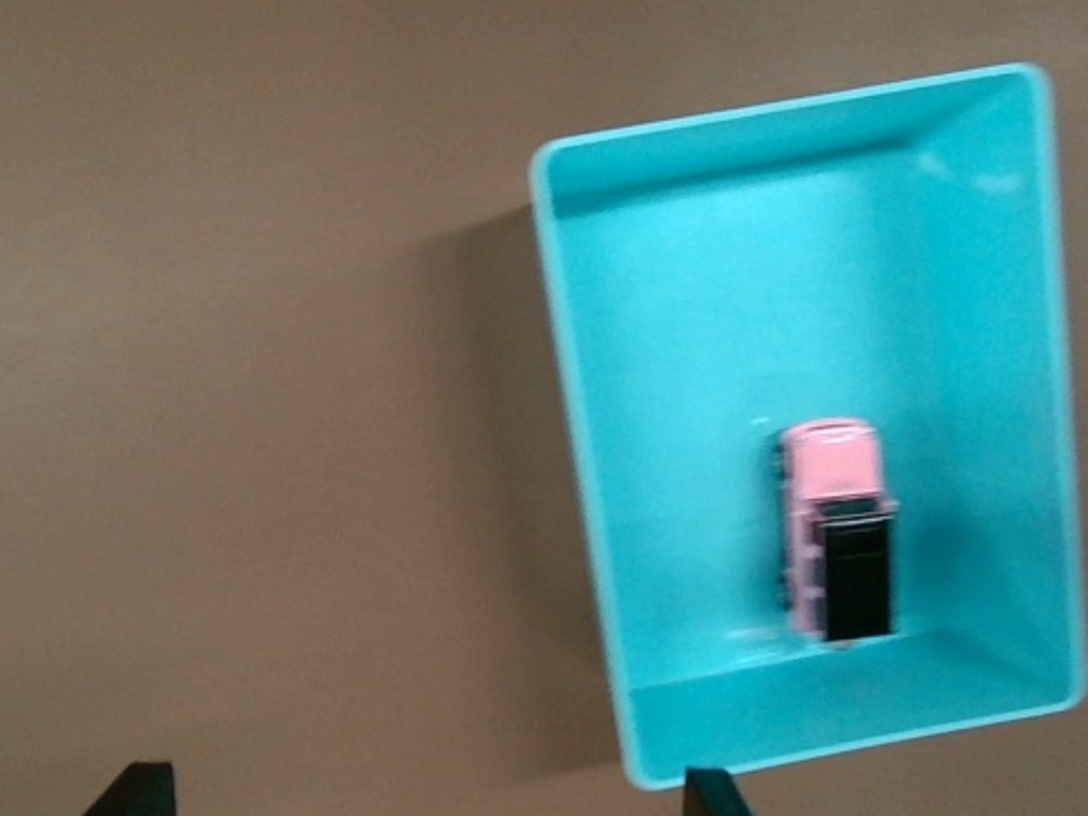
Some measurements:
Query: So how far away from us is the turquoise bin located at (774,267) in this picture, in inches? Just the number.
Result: 19.6
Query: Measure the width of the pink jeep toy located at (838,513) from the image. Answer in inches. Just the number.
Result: 2.2
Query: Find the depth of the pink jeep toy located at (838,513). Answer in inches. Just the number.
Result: 18.9
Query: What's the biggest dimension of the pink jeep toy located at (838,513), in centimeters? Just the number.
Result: 12.6
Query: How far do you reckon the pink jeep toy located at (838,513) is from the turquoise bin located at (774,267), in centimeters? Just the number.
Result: 14.6
